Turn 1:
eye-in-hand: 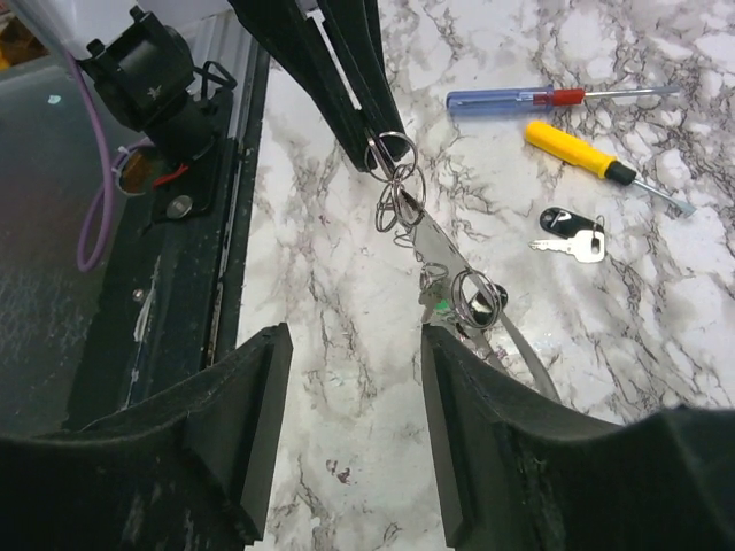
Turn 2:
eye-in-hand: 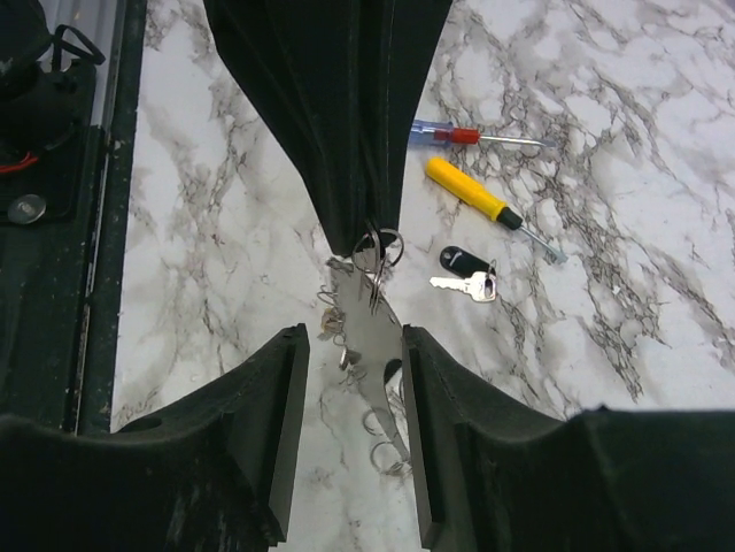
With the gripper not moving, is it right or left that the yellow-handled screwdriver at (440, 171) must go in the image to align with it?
left
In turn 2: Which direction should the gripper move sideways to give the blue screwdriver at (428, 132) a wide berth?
left
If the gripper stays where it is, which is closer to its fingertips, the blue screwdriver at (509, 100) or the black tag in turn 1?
the black tag
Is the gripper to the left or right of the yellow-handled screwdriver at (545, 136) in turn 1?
left
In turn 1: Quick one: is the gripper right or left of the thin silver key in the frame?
left
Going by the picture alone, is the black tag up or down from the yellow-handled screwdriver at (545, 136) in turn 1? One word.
down
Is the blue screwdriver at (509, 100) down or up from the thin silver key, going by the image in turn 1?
up
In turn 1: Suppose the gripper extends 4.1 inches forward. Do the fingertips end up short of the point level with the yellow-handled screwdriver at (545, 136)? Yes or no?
yes
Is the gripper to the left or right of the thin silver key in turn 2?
left
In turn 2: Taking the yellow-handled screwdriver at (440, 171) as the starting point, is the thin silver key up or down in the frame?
down
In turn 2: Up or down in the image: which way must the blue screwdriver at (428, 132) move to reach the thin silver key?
down
